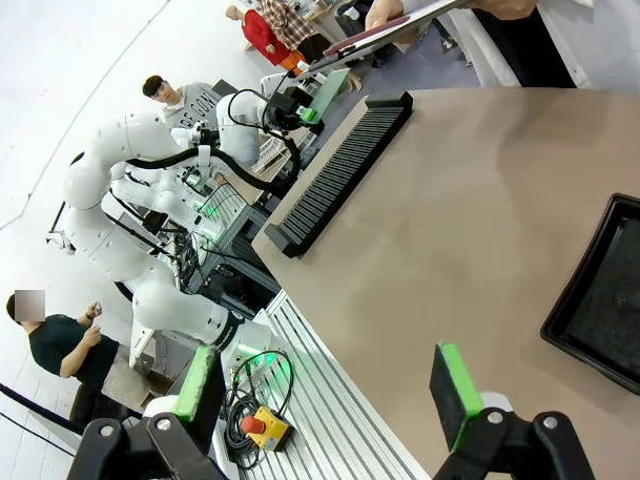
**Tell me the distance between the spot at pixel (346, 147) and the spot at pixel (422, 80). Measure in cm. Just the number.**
245.6

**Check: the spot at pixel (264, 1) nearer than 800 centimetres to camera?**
yep

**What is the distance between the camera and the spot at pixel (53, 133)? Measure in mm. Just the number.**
3936

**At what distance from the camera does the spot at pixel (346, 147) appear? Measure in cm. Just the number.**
97.1

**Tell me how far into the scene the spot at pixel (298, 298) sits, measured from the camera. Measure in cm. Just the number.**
77.0

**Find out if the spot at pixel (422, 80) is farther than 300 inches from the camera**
nope

